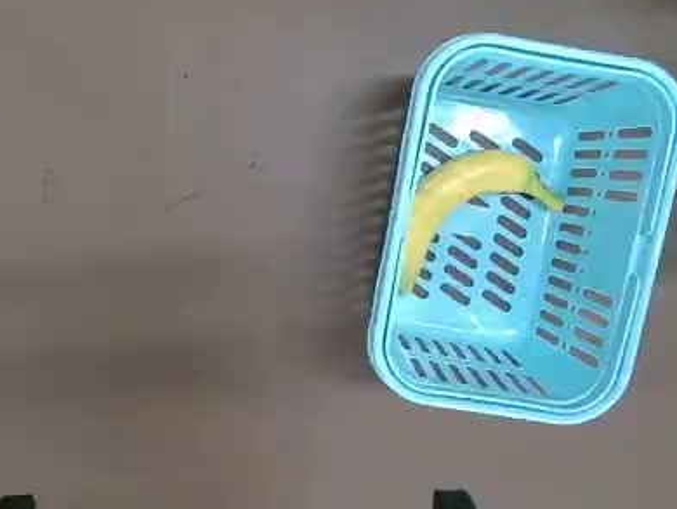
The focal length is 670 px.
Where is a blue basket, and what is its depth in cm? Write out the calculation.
Position in the image: (523, 390)
Edges: (489, 414), (554, 43)
Size in pixels = √((554 - 489)² + (414 - 43)²) = 377 px
Actual size ≈ 27.8 cm
Distance = focal length × actual size / size in pixels = 670 × 27.8 / 377 = 49.4 cm
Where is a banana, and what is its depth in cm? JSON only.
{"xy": [441, 190], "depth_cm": 59.9}
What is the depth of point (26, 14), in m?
0.610
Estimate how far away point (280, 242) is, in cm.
64.0
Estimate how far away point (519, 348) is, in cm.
63.9
